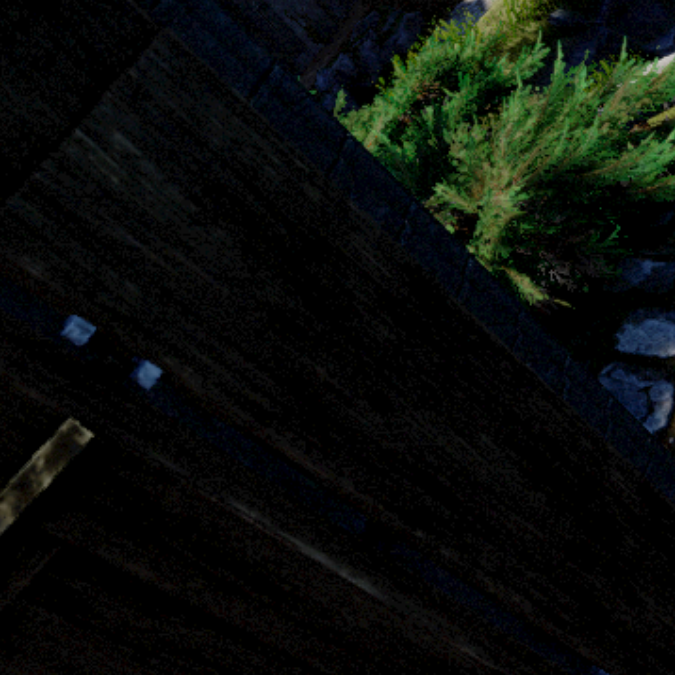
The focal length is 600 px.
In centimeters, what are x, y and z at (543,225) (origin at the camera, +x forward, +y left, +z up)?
(267, -92, 52)

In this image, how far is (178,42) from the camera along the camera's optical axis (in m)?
0.73

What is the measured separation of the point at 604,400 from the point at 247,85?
1102mm

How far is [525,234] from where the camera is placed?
8.55ft

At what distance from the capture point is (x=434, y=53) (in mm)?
4842

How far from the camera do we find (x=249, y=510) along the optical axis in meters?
0.72

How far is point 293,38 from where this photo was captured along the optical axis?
27.6 m

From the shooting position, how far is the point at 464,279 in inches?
47.6

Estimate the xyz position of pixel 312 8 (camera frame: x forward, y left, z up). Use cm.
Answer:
(2614, 119, 1544)

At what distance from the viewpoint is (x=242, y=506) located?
715 mm

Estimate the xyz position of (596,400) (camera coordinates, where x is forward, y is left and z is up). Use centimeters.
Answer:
(147, -60, -13)

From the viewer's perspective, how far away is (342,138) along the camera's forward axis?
3.44ft

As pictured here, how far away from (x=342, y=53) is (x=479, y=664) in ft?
80.8

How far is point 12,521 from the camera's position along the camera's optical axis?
64cm
